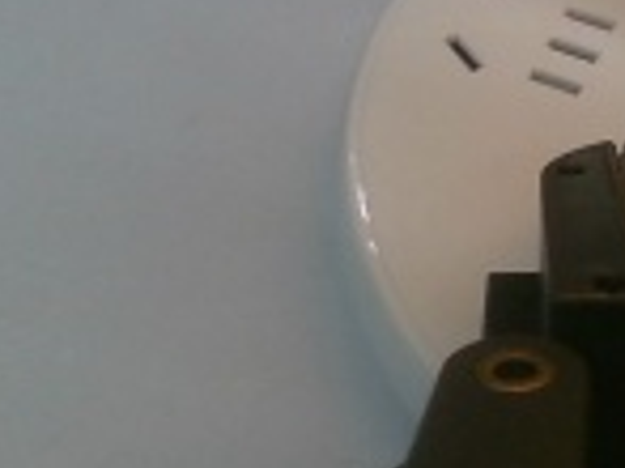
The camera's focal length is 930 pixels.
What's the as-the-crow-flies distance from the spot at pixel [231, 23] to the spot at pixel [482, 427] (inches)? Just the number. 5.2
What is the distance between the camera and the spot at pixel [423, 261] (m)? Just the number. 0.119
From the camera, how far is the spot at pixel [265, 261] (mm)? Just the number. 157
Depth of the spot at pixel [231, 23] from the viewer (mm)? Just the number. 183
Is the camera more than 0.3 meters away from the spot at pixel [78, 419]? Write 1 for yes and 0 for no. 0
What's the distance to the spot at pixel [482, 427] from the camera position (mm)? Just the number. 66
